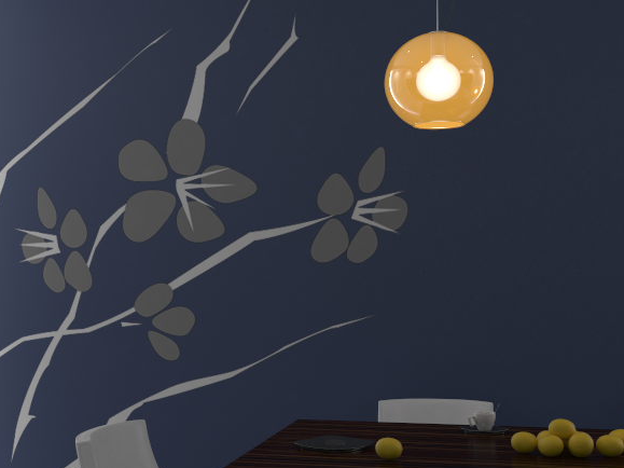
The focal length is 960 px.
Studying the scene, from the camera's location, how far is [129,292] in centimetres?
504

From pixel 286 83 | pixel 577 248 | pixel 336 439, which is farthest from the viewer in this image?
pixel 286 83

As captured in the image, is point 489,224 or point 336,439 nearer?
point 336,439

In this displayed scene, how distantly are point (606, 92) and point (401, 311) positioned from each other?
142 centimetres

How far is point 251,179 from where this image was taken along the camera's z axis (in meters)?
4.94

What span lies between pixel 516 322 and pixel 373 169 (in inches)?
40.1

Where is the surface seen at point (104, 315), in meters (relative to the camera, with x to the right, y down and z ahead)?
(-1.12, 0.44, 5.06)

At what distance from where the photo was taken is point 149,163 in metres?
5.05

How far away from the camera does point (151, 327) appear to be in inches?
197

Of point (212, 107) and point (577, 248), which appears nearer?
point (577, 248)

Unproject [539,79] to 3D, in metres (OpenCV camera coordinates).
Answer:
(1.09, -0.74, 4.67)

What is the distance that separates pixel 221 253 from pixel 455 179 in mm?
1247

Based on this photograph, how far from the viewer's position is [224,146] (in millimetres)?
4970

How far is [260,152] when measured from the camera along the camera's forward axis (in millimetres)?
4932

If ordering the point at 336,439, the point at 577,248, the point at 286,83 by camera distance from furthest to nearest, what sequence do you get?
1. the point at 286,83
2. the point at 577,248
3. the point at 336,439

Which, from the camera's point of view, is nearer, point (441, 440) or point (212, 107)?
point (441, 440)

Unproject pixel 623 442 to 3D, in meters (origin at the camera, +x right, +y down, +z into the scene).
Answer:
(0.98, 0.66, 3.07)

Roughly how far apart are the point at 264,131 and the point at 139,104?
0.71 m

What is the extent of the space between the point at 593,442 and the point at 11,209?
3437mm

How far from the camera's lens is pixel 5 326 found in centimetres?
518

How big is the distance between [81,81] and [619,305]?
2.99m

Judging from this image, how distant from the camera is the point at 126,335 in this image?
503 centimetres

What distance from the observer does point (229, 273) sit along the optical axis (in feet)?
16.2
